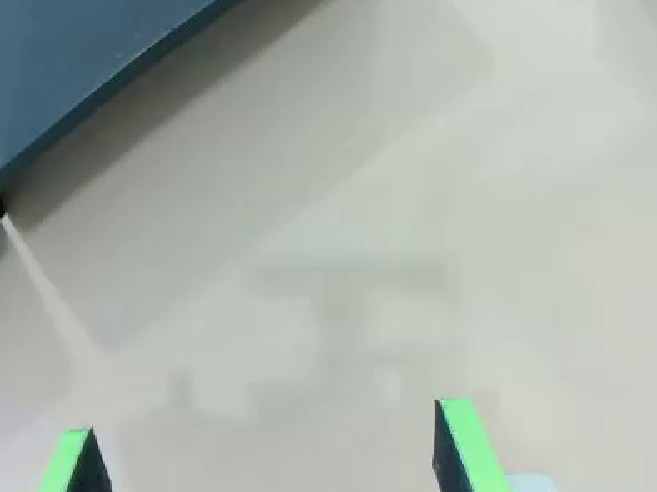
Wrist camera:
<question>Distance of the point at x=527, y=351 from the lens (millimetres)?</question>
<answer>240 mm</answer>
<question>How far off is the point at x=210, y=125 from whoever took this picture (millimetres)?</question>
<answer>257 mm</answer>
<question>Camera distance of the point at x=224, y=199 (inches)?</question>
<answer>10.0 in</answer>
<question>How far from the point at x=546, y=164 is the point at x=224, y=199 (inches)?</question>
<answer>5.5 in</answer>
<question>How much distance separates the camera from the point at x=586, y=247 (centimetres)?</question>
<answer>24.4 cm</answer>
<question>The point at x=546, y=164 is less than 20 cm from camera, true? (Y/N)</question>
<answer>N</answer>
